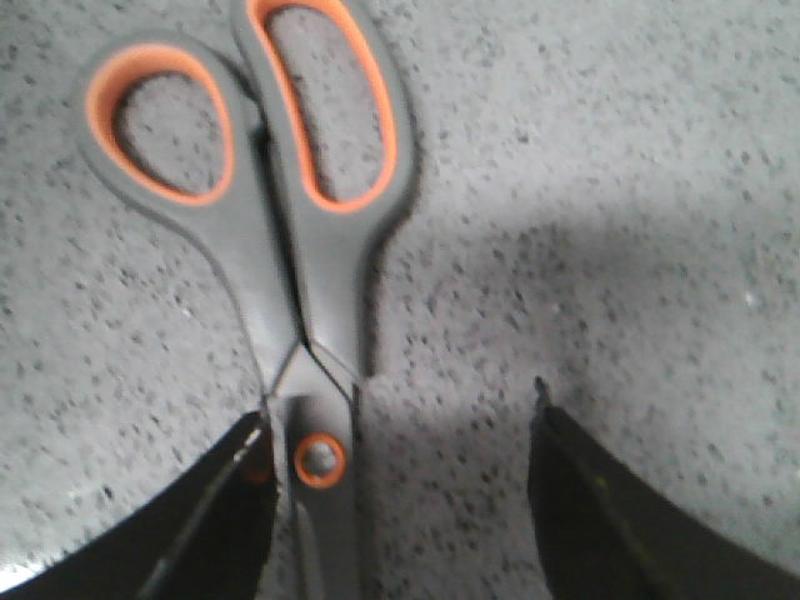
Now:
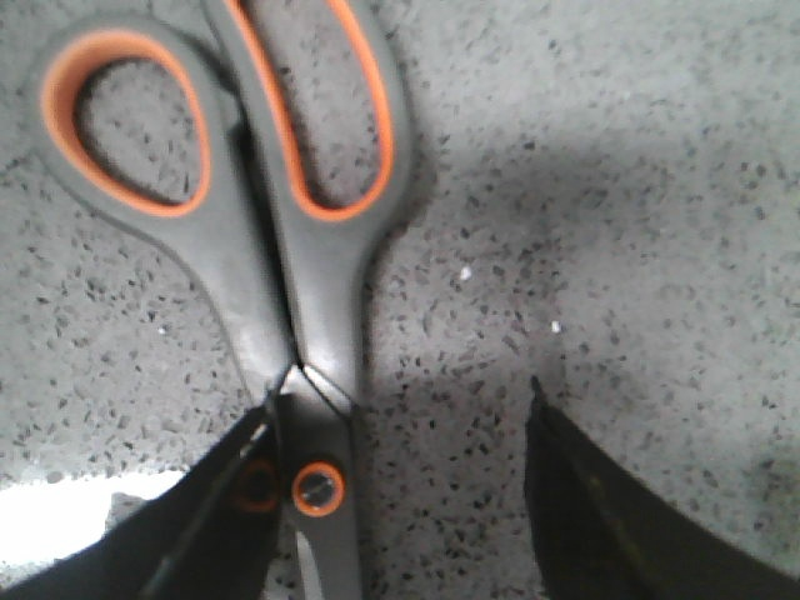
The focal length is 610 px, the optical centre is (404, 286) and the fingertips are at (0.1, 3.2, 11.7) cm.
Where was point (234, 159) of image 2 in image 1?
[254, 156]
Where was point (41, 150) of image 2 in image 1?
[84, 146]
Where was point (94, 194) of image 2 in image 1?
[128, 185]
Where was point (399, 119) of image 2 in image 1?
[401, 117]
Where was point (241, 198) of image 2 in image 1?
[259, 191]
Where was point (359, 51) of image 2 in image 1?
[364, 58]
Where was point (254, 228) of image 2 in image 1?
[269, 218]
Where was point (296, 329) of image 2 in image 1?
[304, 309]
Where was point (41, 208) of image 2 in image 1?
[81, 203]
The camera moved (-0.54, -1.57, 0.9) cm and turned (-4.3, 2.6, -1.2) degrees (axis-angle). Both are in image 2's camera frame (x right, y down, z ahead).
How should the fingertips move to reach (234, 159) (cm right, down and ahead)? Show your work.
In image 1: (254, 156)
Lens distortion: small
Without the rotation = (254, 156) rotated by (4.3, -2.6, 1.2) degrees = (224, 102)
Shift in y = 102 - 159 = -57 px
Pixels from centre = 102 - 286 = -184 px
Depth = (focal length * move down - pixels from centre * move ahead) / shift = (610 * (-1.57) - (-184) * 0.9) / (-57) = (-957.7 - (-165.6)) / (-57) = -792.1 / (-57) = 13.9 cm
Right of the camera = (x - centre x) * depth / focal length = (234 - 404) * 13.9 / 610 = -3.9 cm
Down from the camera = (y - centre y) * depth / focal length = (159 - 286) * 13.9 / 610 = -2.9 cm
Offset = (right, down, depth) - fingertips = (-3.9, -2.9, 13.9) - (0.1, 3.2, 11.7) = (-4.0, -6.1, 2.2) cm
Would the fingertips close on that exact spot? no
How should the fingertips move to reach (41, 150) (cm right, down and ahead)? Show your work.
In image 1: (84, 146)
Lens distortion: small
Without the rotation = (84, 146) rotated by (4.3, -2.6, 1.2) degrees = (44, 85)
Shift in y = 85 - 150 = -65 px
Pixels from centre = 85 - 286 = -201 px
Depth = (focal length * move down - pixels from centre * move ahead) / shift = (610 * (-1.57) - (-201) * 0.9) / (-65) = (-957.7 - (-180.9)) / (-65) = -776.8 / (-65) = 12.0 cm
Right of the camera = (x - centre x) * depth / focal length = (41 - 404) * 12.0 / 610 = -7.1 cm
Down from the camera = (y - centre y) * depth / focal length = (150 - 286) * 12.0 / 610 = -2.7 cm
Offset = (right, down, depth) - fingertips = (-7.1, -2.7, 12.0) - (0.1, 3.2, 11.7) = (-7.2, -5.9, 0.3) cm
Would the fingertips close on that exact spot? no
